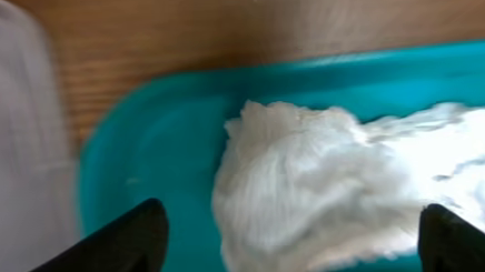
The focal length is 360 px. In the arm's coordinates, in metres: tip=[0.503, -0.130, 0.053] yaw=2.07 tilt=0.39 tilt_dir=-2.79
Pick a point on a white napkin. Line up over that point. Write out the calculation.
White napkin: at (329, 180)
Where the gripper would land: (286, 182)
Gap right in the picture: about 0.016 m
Gap up in the picture: about 0.000 m
Picture right, in the arm's axes = (cos(yaw), sin(yaw)) = (cos(2.07), sin(2.07)) = (-0.479, 0.878)
Picture up, in the arm's axes = (-sin(yaw), cos(yaw)) = (-0.878, -0.479)
Move = gap right * picture right + gap up * picture up = 0.016 * (-0.479, 0.878) + 0.000 * (-0.878, -0.479) = (-0.008, 0.014) m
New position = tip + move = (0.503, -0.130) + (-0.008, 0.014) = (0.495, -0.116) m
Length of the move = sqrt((-0.008)^2 + 0.014^2) = 0.016 m
Lined up to begin with (within 0.02 m)? 0.016 < 0.02, so yes
